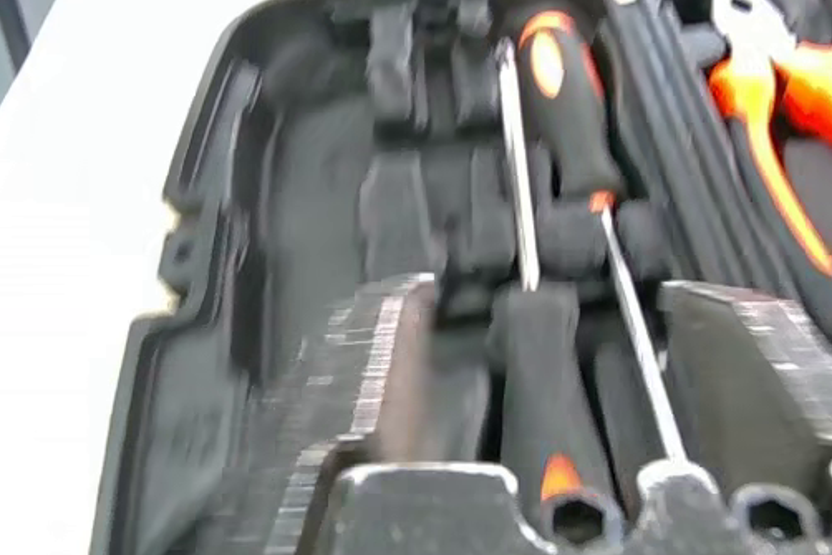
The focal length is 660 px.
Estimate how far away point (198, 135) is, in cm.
19.9
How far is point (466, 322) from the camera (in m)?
0.177
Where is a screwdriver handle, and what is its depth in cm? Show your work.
Location: (564, 95)
Edges: (527, 114), (604, 98)
Apparent size = sqrt((604 - 527)^2 + (114 - 98)^2) = 79 px
Real size: about 2.5 cm
Distance from the camera = focal length * real size / apparent size = 660 * 2.5 / 79 = 20.9 cm
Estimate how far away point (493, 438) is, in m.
0.151
